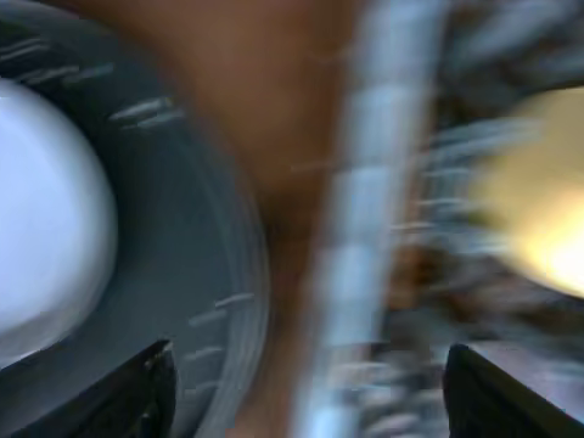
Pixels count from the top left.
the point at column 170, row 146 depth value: 27 centimeters
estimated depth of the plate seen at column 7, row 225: 28 centimeters
